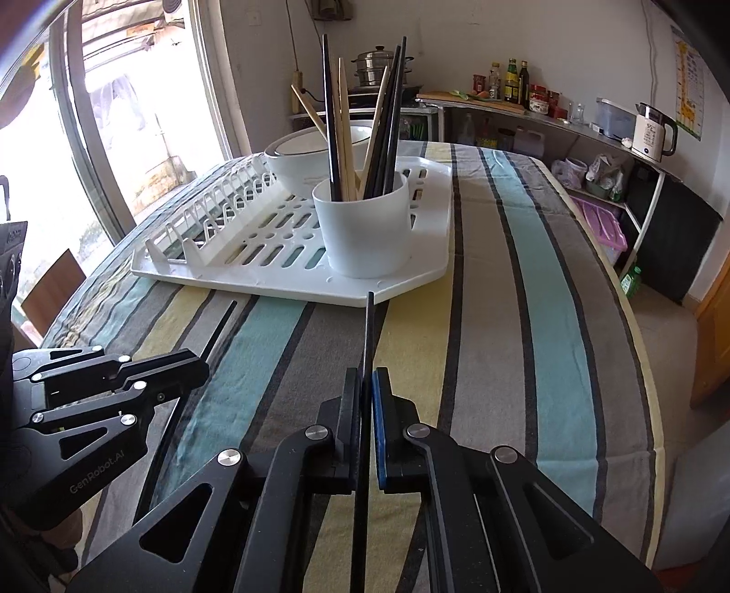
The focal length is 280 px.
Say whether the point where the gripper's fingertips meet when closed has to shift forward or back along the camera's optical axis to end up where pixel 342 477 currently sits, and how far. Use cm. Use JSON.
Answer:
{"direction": "back", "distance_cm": 6.5}

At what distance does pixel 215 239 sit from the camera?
0.835ft

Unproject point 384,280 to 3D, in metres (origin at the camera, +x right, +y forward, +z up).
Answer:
(0.015, 0.191, 0.018)

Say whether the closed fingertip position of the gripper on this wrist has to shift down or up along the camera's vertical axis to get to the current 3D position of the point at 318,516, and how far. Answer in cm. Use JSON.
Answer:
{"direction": "down", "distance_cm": 6.7}

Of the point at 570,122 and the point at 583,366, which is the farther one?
the point at 570,122

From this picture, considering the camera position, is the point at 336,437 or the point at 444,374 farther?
the point at 444,374

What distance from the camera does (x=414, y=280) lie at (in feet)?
0.597

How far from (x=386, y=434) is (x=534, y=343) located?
0.446 ft

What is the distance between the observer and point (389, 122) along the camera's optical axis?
18.6cm

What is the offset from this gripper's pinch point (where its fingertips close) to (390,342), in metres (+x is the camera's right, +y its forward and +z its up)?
(0.016, 0.047, 0.013)

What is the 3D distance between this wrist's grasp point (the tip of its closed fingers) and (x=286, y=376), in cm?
6.1

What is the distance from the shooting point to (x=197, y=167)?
7.532ft

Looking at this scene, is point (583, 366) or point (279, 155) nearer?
point (583, 366)

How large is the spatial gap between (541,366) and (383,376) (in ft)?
0.367

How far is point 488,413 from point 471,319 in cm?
6.7

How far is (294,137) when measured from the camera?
30.7 cm

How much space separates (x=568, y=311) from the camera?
17.3cm

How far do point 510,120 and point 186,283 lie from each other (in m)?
1.483

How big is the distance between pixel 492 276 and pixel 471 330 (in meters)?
0.059

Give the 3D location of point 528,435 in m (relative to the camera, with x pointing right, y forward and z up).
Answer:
(0.091, 0.122, -0.071)

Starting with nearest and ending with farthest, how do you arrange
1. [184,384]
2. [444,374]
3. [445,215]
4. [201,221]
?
[184,384]
[444,374]
[445,215]
[201,221]

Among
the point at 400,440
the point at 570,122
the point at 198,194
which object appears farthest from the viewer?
the point at 570,122

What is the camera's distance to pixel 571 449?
0.109 meters

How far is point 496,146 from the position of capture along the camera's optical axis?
1.118m

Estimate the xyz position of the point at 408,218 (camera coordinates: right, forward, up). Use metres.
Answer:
(0.031, 0.186, 0.060)

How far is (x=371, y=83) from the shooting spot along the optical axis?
0.994m

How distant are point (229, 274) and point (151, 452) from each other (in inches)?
6.34
